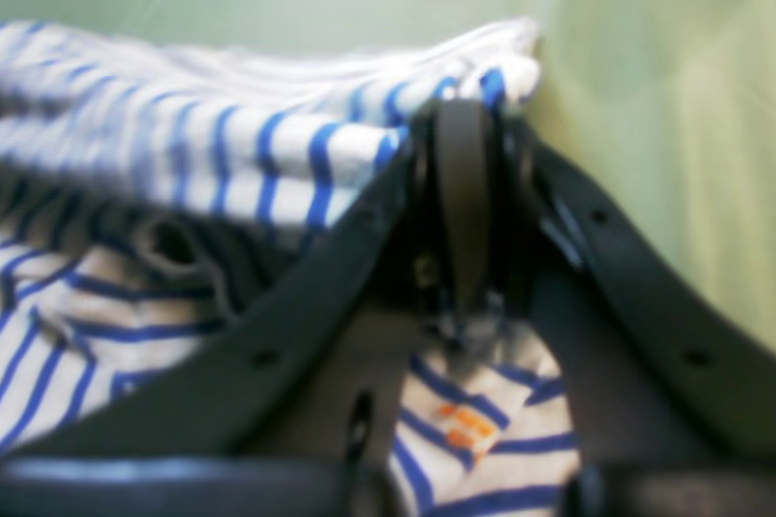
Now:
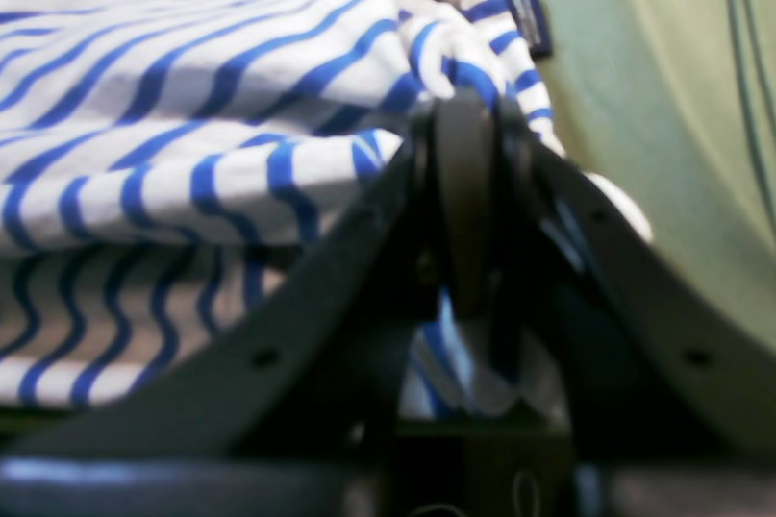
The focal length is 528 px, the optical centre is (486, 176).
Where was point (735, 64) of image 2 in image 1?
out of view
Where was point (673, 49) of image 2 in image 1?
hidden
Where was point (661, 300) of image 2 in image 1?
on the gripper
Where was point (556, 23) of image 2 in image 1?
hidden
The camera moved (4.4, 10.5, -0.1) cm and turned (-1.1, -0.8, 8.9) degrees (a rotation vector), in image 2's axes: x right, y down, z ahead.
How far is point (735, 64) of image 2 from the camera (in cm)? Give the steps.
In image 1: out of view, so can't triangulate
Depth ≈ 18.1 cm
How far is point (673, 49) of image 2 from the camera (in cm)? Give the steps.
In image 1: hidden, so can't triangulate
Depth ≈ 18.9 cm
